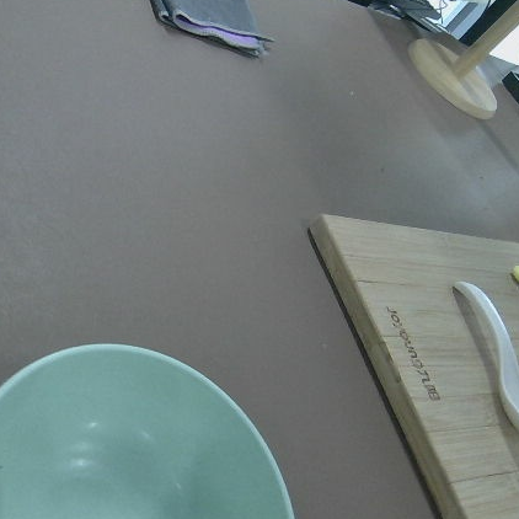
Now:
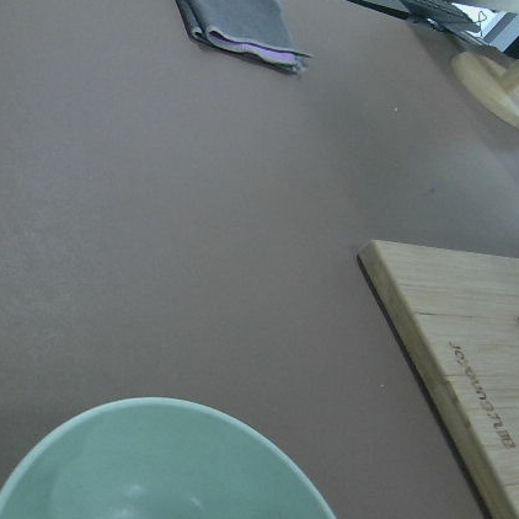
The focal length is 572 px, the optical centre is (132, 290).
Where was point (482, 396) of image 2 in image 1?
[413, 355]
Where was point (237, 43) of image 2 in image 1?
[202, 27]
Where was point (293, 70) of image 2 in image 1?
[255, 54]
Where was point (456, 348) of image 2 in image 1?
[393, 312]
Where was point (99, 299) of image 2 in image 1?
[65, 264]
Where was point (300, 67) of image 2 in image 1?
[262, 50]
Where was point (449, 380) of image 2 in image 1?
[384, 341]
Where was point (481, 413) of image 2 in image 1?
[411, 370]
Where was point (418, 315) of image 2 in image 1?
[360, 283]
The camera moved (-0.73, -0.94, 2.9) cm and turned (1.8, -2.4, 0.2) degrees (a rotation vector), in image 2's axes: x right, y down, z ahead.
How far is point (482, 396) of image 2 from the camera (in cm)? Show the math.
Same point in image 1: (413, 355)
Lens distortion: small
Without the rotation = (413, 355) rotated by (-1.8, 2.4, -0.2) degrees = (445, 374)
Shift in x = 445 - 482 = -37 px
Pixels from centre = 445 - 132 = 313 px
Depth = (focal length · move right - pixels from centre · move ahead) / shift = (572 · (-0.73) - 313 · 2.9) / (-37) = (-417.56 - 907.7) / (-37) = -1325.26 / (-37) = 35.8 cm
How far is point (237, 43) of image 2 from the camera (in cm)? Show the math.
Same point in image 1: (202, 27)
Lens distortion: small
Without the rotation = (202, 27) rotated by (-1.8, 2.4, -0.2) degrees = (224, 47)
Shift in x = 224 - 237 = -13 px
Pixels from centre = 224 - 132 = 92 px
Depth = (focal length · move right - pixels from centre · move ahead) / shift = (572 · (-0.73) - 92 · 2.9) / (-13) = (-417.56 - 266.8) / (-13) = -684.36 / (-13) = 52.6 cm
